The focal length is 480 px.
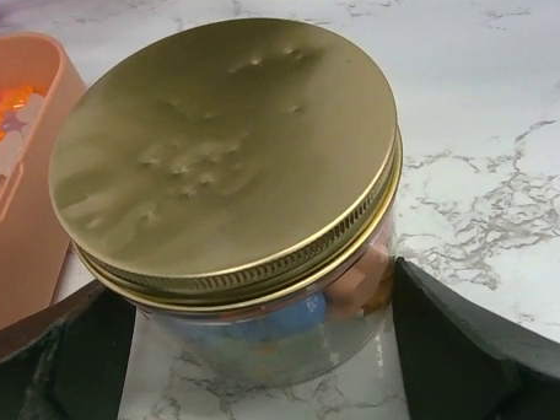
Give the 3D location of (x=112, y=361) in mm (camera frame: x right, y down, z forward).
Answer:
(-40, 37, 115)

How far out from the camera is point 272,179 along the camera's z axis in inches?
3.65

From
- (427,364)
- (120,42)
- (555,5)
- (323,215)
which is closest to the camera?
(323,215)

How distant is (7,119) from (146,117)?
145 mm

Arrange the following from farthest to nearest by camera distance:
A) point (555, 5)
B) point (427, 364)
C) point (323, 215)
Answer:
1. point (555, 5)
2. point (427, 364)
3. point (323, 215)

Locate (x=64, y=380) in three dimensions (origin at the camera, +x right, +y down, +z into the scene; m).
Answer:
(-0.040, 0.032, 0.089)

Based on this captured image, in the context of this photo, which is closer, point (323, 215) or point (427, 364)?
point (323, 215)

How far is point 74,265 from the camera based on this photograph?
18.4 cm

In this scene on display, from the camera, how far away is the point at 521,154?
0.573 ft

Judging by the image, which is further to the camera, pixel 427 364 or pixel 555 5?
pixel 555 5

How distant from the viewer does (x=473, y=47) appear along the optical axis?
213 mm

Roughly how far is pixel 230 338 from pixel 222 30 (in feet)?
0.253

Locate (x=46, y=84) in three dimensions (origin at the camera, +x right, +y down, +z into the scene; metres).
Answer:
(-0.111, -0.060, 0.226)

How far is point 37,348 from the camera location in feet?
0.273

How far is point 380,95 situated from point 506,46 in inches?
5.55

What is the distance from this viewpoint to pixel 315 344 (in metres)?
0.118

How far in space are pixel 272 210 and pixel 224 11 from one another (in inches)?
8.55

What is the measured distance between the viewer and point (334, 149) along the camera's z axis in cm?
9.5

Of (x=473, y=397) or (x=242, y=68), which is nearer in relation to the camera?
(x=473, y=397)

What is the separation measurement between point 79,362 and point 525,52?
206mm

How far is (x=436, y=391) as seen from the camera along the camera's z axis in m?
0.106

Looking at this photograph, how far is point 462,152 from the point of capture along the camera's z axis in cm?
18.0
